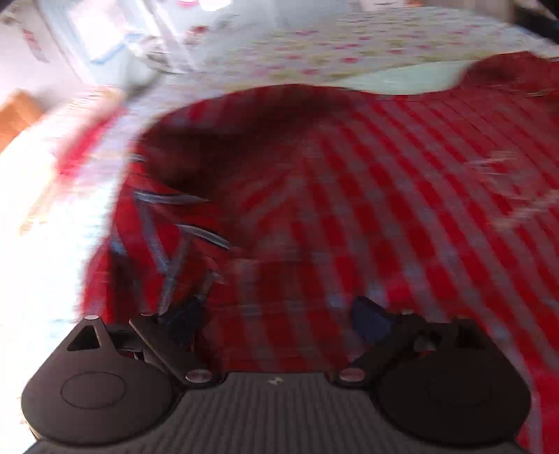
the surface at (171, 55) camera distance (feet) ... 5
depth at the surface at (247, 35) (feet) ... 4
depth to the surface at (202, 55) (feet) ... 5
the surface at (148, 49) depth value (feet) ... 4
closest between the surface at (165, 404) and the surface at (160, 338) ... surface at (165, 404)
direct distance the surface at (171, 55)–the surface at (247, 35) (feet) ... 2
